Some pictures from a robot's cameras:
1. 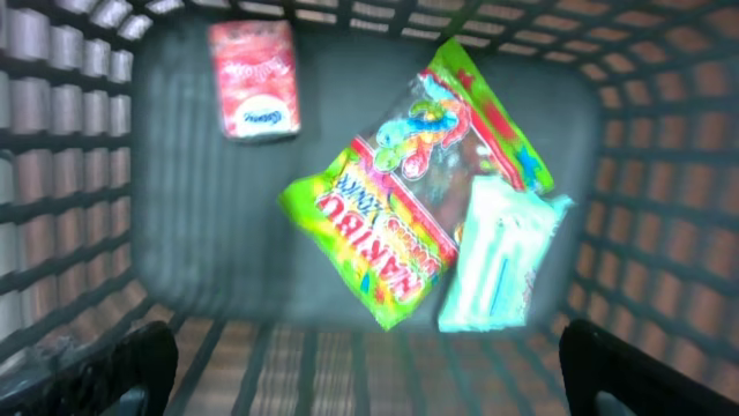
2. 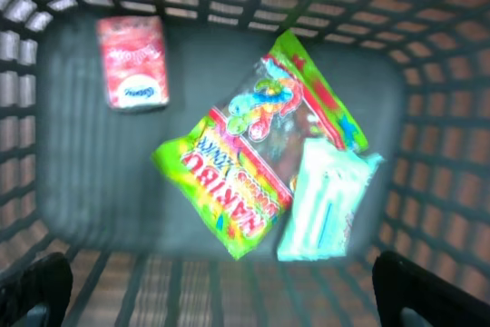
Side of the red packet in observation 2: left.
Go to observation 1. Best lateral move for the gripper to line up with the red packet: left.
